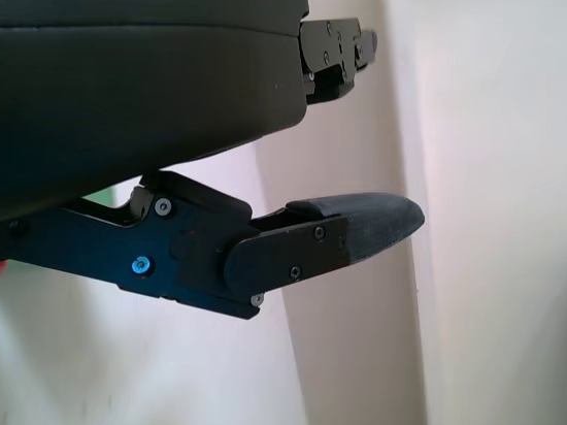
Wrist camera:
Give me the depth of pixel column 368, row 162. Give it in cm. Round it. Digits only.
47
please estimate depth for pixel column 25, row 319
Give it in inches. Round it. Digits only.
8
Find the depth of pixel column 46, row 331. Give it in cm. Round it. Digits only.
21
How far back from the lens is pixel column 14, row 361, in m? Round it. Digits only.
0.19
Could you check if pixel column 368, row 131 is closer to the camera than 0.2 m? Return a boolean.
False
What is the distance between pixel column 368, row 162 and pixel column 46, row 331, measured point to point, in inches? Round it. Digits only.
14
